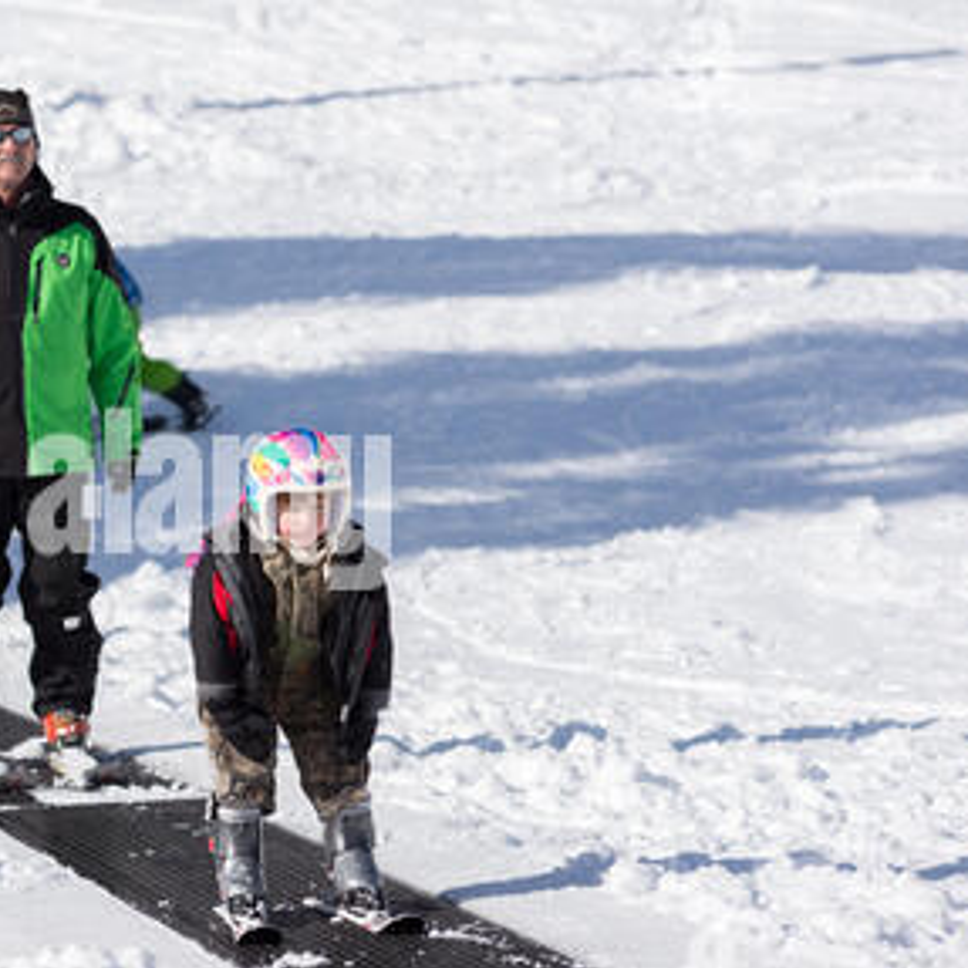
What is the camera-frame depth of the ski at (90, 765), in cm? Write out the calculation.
Edge pixels: (47, 767), (136, 767)
Physical span across the view ~ 29.3 cm
Apparent span = 136 - 47 = 89 px
Focal length ~ 4790 px
Distance from the camera = focal length * physical span / apparent span = 4790 * 29.3 / 89 = 1576.9 cm
